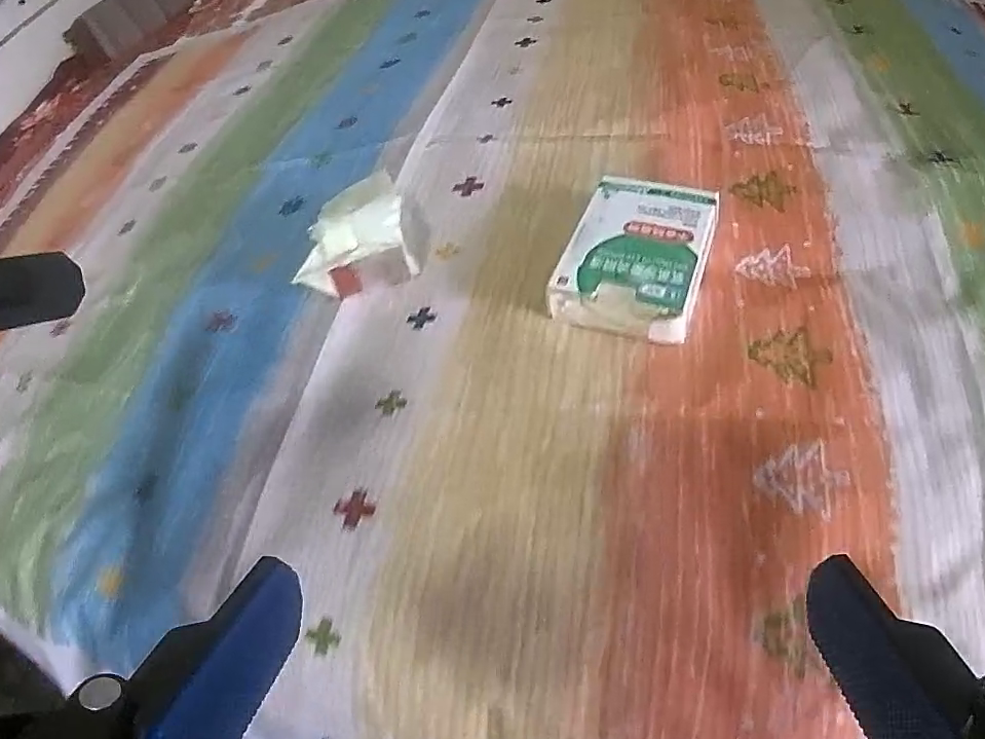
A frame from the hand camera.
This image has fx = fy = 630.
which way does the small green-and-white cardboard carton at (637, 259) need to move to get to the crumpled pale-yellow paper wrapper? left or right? left
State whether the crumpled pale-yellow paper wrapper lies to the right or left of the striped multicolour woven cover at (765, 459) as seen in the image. left
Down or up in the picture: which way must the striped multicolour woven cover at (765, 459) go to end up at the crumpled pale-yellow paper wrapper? up
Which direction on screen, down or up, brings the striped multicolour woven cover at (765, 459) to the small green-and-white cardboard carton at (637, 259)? up
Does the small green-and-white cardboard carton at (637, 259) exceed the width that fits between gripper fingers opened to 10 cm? no
